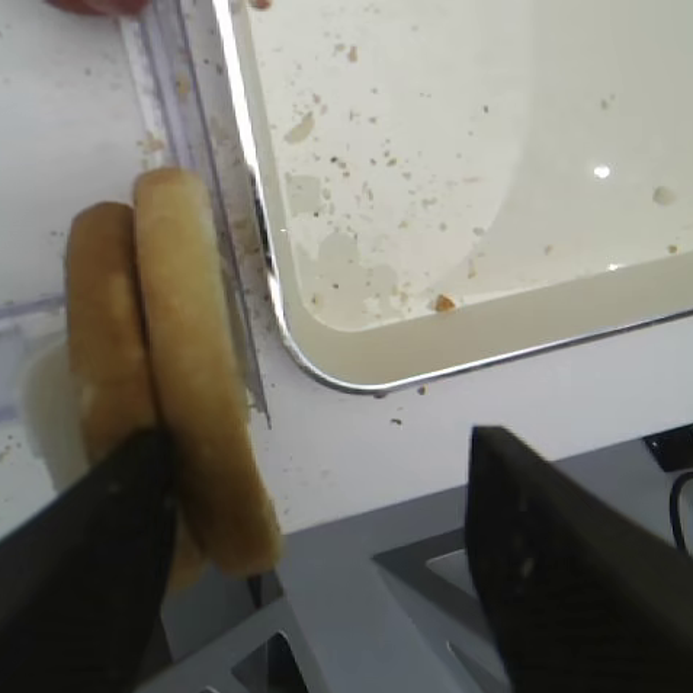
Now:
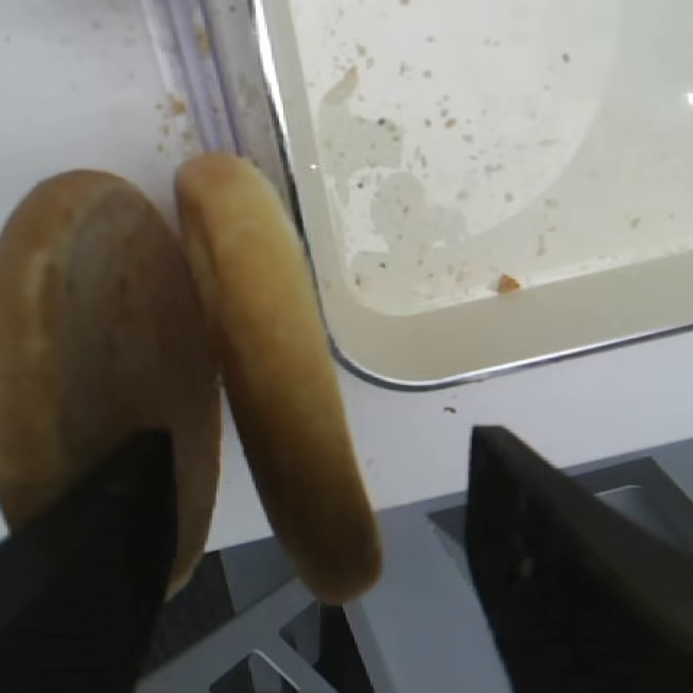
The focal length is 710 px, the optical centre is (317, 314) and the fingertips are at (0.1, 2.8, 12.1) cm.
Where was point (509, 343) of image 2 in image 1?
[446, 353]
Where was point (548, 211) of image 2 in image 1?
[476, 238]
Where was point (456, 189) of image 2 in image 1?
[398, 219]
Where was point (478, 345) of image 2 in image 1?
[419, 354]
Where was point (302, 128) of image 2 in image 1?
[267, 164]
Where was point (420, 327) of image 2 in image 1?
[369, 341]
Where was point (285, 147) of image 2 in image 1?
[256, 184]
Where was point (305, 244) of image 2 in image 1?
[270, 263]
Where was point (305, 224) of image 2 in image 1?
[271, 248]
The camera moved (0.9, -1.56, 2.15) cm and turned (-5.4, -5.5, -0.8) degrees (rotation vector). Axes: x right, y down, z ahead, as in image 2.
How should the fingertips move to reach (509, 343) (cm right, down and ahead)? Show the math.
Match in image 1: (446, 353)
Lens distortion: small
With the camera's turn undone = (446, 353) rotated by (5.4, 5.5, 0.8) degrees = (518, 288)
Parallax in y = 288 - 343 = -55 px
Pixels from centre = 288 - 314 = -26 px
Depth = (focal length * move down - pixels from centre * move ahead) / parallax = (710 * (-1.56) - (-26) * 2.15) / (-55) = (-1107.6 - (-55.9)) / (-55) = -1051.7 / (-55) = 19.1 cm
Right of the camera = (x - centre x) * depth / focal length = (509 - 317) * 19.1 / 710 = 5.2 cm
Down from the camera = (y - centre y) * depth / focal length = (343 - 314) * 19.1 / 710 = 0.8 cm
Offset = (right, down, depth) - fingertips = (5.2, 0.8, 19.1) - (0.1, 2.8, 12.1) = (5.1, -2.0, 7.0) cm
If I closed now, would that point be between the fingertips? no
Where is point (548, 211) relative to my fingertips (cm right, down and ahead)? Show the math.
Match in image 1: (476, 238)
Lens distortion: small
With the camera's turn undone = (476, 238) rotated by (5.4, 5.5, 0.8) degrees = (554, 169)
Parallax in y = 169 - 211 = -42 px
Pixels from centre = 169 - 314 = -145 px
Depth = (focal length * move down - pixels from centre * move ahead) / parallax = (710 * (-1.56) - (-145) * 2.15) / (-42) = (-1107.6 - (-311.75)) / (-42) = -795.85 / (-42) = 18.9 cm
Right of the camera = (x - centre x) * depth / focal length = (548 - 317) * 18.9 / 710 = 6.1 cm
Down from the camera = (y - centre y) * depth / focal length = (211 - 314) * 18.9 / 710 = -2.7 cm
Offset = (right, down, depth) - fingertips = (6.1, -2.7, 18.9) - (0.1, 2.8, 12.1) = (6.0, -5.5, 6.8) cm
If I closed now, would that point be between the fingertips? no
